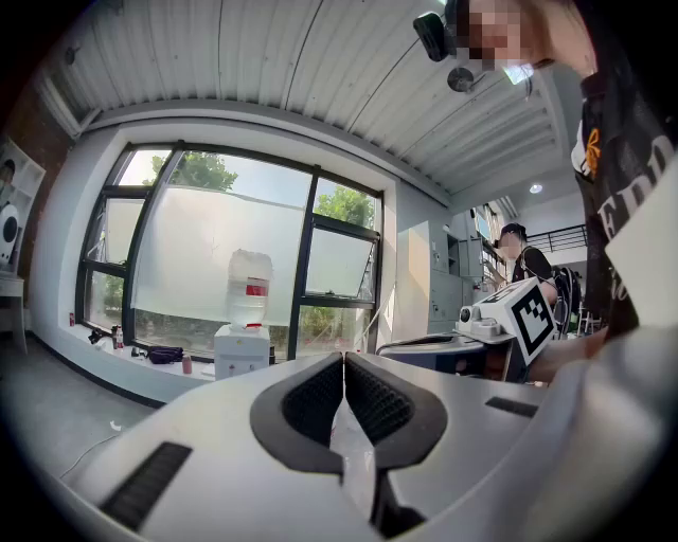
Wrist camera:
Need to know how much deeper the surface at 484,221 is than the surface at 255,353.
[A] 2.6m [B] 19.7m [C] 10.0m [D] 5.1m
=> A
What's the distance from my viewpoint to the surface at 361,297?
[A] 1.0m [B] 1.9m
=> B
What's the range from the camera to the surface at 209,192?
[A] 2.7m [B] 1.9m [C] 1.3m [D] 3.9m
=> C
